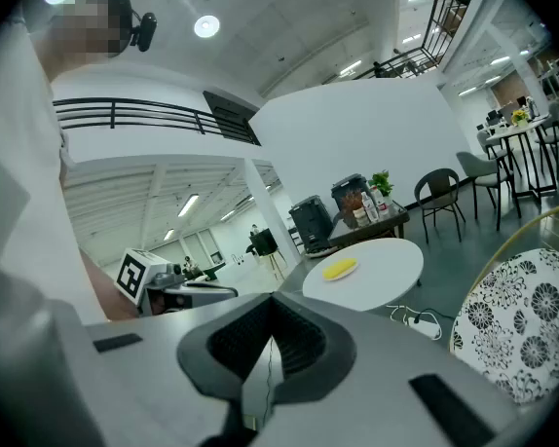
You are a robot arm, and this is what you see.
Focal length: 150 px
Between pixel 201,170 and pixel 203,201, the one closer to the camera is pixel 201,170.
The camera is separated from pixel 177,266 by 0.23 metres.
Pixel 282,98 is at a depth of 3.09 metres.
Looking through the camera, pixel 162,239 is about 4.95 metres away.
